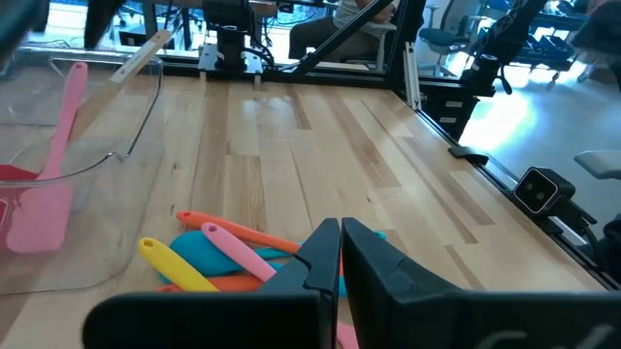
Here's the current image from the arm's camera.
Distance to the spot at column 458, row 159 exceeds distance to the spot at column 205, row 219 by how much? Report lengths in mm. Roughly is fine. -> 197mm.
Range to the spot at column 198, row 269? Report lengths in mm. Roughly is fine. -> 249mm.
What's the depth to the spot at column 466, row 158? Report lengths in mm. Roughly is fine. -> 493mm.
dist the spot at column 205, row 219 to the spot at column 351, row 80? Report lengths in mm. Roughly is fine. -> 512mm.
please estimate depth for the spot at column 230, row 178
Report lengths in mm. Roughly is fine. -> 369mm.
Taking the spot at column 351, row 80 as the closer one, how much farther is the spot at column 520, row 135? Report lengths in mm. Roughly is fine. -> 1926mm.
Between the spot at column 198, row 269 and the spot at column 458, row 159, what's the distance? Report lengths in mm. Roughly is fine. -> 412mm.
